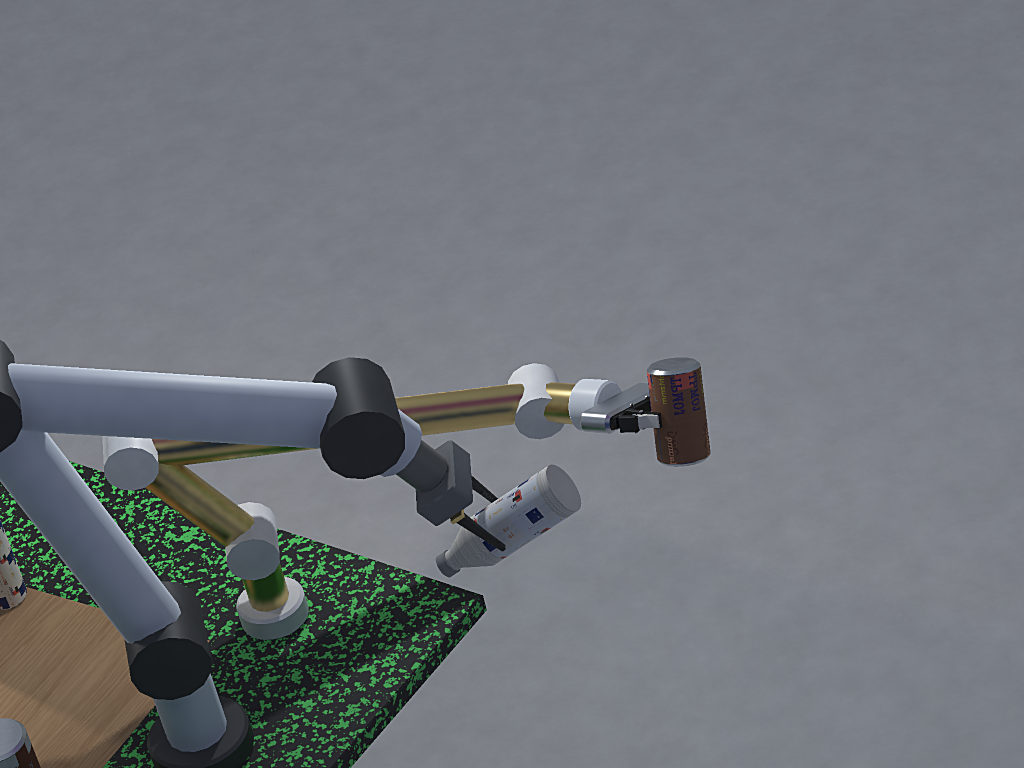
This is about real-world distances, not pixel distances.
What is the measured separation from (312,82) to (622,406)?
8.212 ft

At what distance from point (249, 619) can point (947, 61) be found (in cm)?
242.0

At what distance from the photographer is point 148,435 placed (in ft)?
12.407

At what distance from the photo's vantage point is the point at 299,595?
4.250 meters

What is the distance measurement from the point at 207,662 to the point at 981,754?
4.479 ft

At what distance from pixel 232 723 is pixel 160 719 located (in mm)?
87

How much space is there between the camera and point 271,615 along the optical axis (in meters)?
4.231

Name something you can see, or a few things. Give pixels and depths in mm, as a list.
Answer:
- bottle (514, 520): 3959 mm

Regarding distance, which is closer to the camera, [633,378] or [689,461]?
[689,461]

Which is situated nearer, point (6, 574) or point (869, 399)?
point (6, 574)

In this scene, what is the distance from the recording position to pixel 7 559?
14.263ft

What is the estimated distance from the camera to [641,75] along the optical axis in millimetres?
6344

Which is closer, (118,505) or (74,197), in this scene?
(118,505)

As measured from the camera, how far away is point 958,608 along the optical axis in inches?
200.21

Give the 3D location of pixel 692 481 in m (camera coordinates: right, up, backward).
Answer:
(0.288, -0.155, -5.424)

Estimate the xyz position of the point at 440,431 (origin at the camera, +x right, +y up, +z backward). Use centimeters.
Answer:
(-8.9, -5.9, -422.4)

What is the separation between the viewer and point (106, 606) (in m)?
3.918

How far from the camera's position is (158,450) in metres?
4.076
